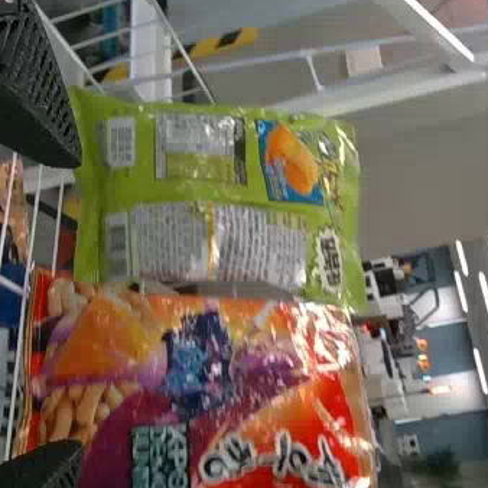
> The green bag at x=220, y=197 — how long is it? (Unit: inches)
8.5in.
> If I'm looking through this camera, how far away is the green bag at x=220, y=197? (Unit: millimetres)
398mm.
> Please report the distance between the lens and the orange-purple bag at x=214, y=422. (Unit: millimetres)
324mm.
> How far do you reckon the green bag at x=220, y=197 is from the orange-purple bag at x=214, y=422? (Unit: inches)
6.3in.
